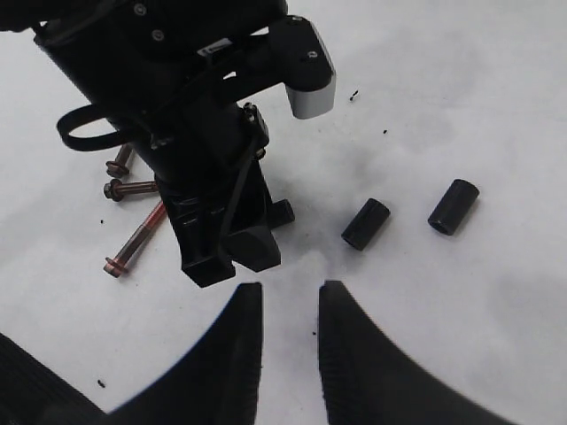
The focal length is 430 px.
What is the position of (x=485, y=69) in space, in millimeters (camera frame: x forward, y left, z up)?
(325, -147, 92)

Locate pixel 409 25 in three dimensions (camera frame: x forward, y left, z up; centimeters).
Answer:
(36.5, -10.1, 14.0)

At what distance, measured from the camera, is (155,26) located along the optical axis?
0.579ft

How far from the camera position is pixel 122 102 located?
0.18 meters

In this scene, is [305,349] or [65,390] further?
[65,390]

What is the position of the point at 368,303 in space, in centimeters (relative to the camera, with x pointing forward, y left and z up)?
(28.4, -5.2, -7.2)

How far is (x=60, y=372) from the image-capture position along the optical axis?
0.34 meters

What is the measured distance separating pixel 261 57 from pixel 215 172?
60mm

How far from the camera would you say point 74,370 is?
0.33 meters

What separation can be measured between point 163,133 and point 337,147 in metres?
0.17

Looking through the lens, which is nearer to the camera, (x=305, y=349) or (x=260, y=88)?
(x=260, y=88)

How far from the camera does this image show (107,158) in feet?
1.36

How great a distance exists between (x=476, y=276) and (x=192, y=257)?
174 mm

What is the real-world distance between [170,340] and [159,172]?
0.15m

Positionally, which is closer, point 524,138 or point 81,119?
point 81,119

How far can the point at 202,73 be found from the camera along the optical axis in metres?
0.20

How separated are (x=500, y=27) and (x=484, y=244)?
0.17m

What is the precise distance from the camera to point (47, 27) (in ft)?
0.56

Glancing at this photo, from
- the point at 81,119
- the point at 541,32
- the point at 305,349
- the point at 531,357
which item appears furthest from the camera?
the point at 541,32

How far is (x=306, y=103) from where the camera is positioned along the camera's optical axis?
21.9 cm

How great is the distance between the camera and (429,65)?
1.125ft

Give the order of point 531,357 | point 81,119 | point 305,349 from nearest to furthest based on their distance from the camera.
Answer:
1. point 81,119
2. point 531,357
3. point 305,349

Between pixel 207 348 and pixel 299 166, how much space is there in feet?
0.87
